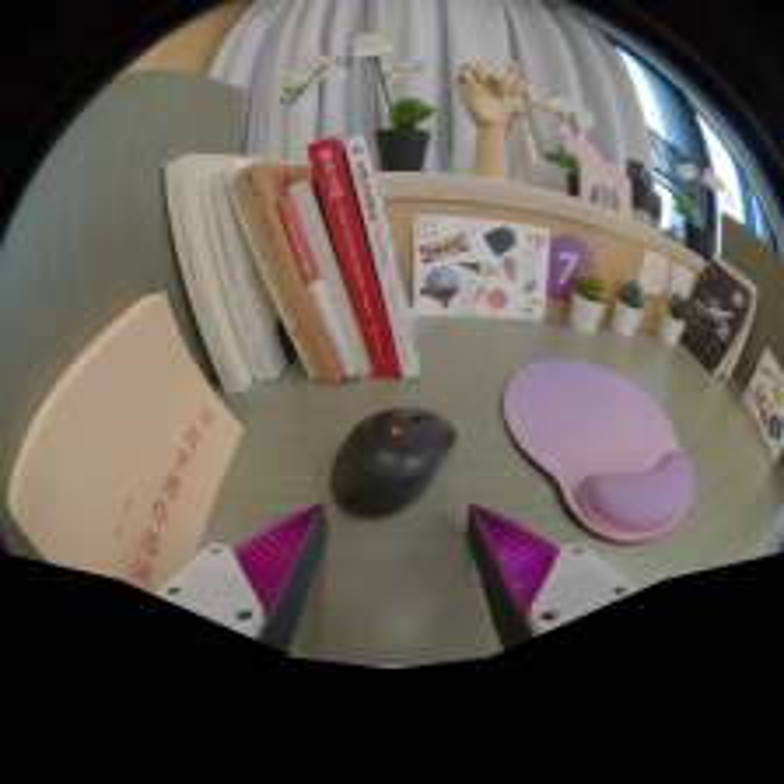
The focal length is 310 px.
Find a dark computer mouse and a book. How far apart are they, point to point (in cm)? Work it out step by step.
Dark computer mouse: pixel (390, 456), depth ≈ 20.1 cm
Book: pixel (327, 159), depth ≈ 19.1 cm
Gap in the image plane ≈ 23.7 cm
Depth gap = 20.1 - 19.1 = 1.0 cm
Total distance = √(gap in the image plane² + depth gap²) = √(23.7² + 1.0²) = 23.7 cm
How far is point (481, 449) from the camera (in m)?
0.251
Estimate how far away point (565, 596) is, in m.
0.065
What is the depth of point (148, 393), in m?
0.163
